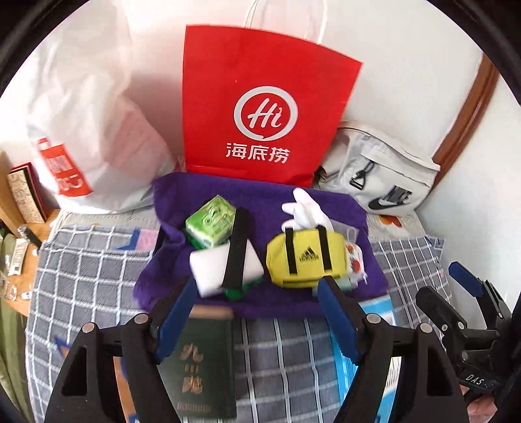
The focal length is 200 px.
Q: In the wrist camera image, does the purple cloth at <179, 194> need to be moved right or left to be at the white plastic bag at <98, 153>?
A: left
Q: Which direction, right or left, would a robot push the white plastic bag at <98, 153> to get it to the red paper bag at <264, 99>?
A: right
Q: Is the green tissue pack found to the left or right of the white plastic bag at <98, 153> in this wrist-cam image?
A: right
Q: Does moving the purple cloth at <179, 194> to where the white plastic bag at <98, 153> is mean moving it farther from the camera or closer to the camera?
A: closer
